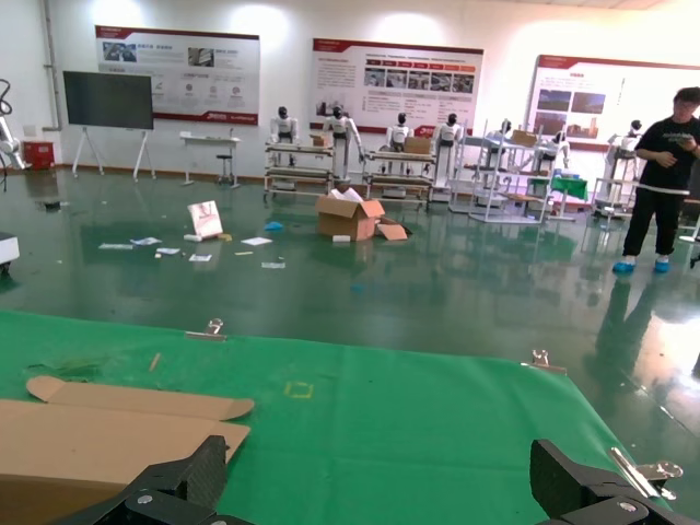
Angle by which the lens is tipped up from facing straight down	73°
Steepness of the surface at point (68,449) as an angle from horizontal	19°
